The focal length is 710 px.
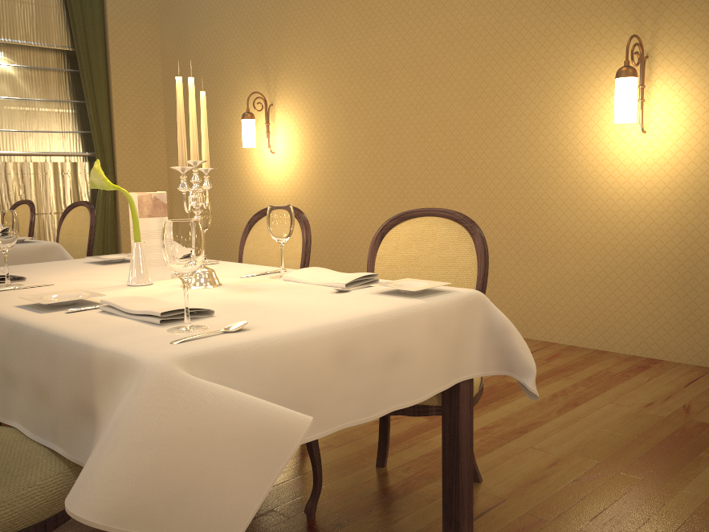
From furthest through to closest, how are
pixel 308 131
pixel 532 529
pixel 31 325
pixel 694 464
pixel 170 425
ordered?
pixel 308 131, pixel 694 464, pixel 532 529, pixel 31 325, pixel 170 425

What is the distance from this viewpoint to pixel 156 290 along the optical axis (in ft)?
6.67

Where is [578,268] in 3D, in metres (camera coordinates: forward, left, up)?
(4.32, -1.37, -0.02)

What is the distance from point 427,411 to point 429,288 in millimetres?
397

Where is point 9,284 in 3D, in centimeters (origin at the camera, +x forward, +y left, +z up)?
(217, 104, -5)

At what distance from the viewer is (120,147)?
7.02m

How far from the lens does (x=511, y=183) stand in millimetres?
4586

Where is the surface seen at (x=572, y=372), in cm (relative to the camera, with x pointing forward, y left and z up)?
(381, -117, -57)

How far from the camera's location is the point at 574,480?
247cm

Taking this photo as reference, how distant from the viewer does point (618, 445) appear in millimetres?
2775

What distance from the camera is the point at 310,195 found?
19.5 ft

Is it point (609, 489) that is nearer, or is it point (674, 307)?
point (609, 489)

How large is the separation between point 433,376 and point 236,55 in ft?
17.2

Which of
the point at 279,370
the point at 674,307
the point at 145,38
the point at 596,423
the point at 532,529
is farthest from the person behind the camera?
the point at 145,38

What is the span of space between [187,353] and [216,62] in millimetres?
5798

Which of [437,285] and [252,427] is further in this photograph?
[437,285]

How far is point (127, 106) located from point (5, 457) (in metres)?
6.06

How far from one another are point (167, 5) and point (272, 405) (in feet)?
22.0

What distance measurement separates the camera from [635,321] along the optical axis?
13.5 ft

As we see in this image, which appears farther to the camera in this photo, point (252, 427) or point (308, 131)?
point (308, 131)

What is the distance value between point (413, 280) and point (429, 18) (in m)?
3.43

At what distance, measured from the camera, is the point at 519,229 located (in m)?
4.58

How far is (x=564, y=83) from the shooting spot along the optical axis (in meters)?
4.26
